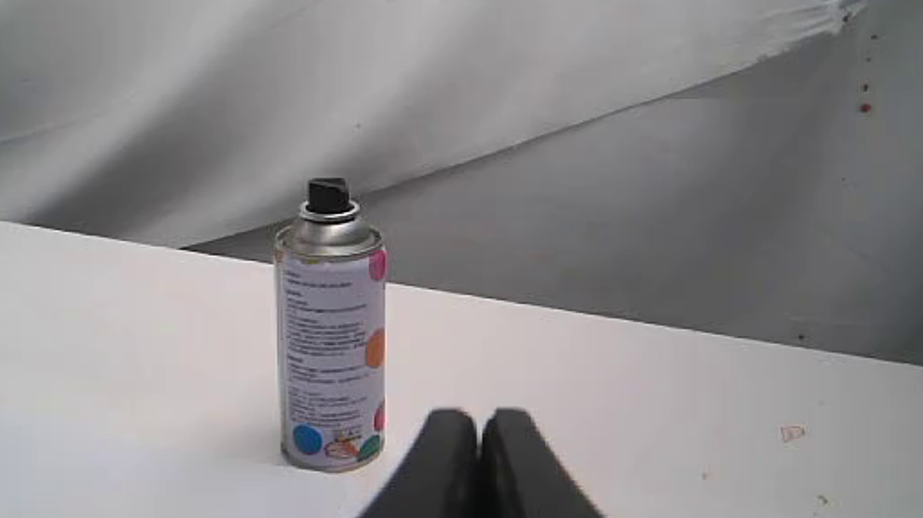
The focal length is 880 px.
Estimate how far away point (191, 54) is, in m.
1.002
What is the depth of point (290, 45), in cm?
97.6
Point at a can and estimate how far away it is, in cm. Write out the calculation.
Location: (333, 348)
Edge pixels: (331, 178), (331, 472)
Span in pixels = 472 - 178 = 294 px
Physical span ≈ 16.4 cm
Depth = focal length · physical span / span in pixels = 880 · 16.4 / 294 = 49.1 cm
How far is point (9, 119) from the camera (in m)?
1.106
